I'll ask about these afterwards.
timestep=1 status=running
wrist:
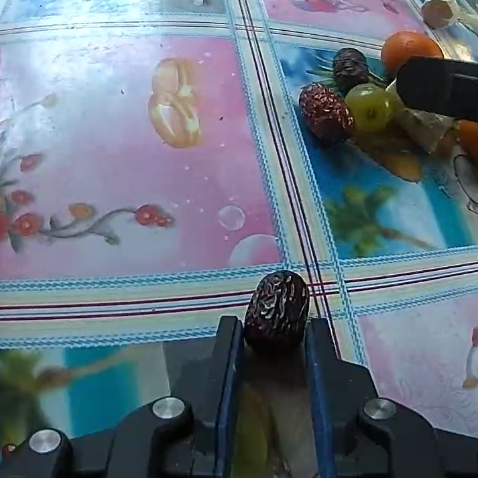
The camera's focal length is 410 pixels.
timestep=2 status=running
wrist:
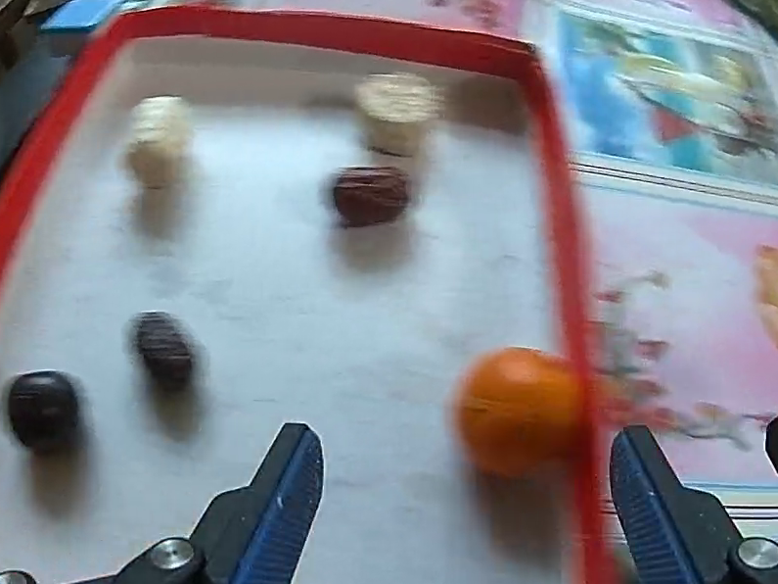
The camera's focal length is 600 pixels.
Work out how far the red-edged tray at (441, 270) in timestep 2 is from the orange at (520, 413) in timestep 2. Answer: 7.3 cm
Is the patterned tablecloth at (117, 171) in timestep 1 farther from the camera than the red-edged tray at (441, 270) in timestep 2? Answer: no
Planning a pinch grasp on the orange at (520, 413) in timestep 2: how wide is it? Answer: 3.5 cm
